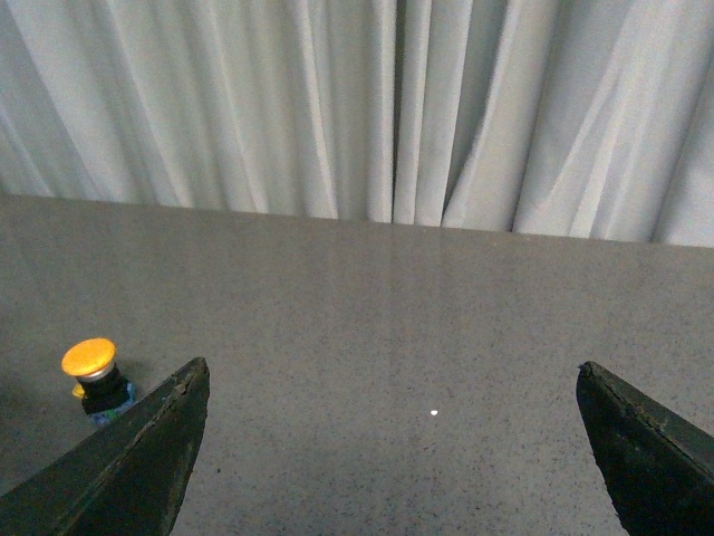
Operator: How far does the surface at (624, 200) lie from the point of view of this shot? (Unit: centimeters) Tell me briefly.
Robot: About 58.2 centimeters from the camera.
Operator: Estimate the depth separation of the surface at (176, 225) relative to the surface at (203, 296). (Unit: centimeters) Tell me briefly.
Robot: by 16.2 centimeters
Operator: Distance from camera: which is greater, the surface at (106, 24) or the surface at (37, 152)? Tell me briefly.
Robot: The surface at (37, 152) is deeper.
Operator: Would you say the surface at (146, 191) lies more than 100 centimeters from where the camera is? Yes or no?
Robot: No
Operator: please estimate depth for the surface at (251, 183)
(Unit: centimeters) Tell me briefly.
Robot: That's 69.2 centimeters.
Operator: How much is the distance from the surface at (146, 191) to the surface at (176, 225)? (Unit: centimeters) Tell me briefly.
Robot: They're about 13.6 centimeters apart.
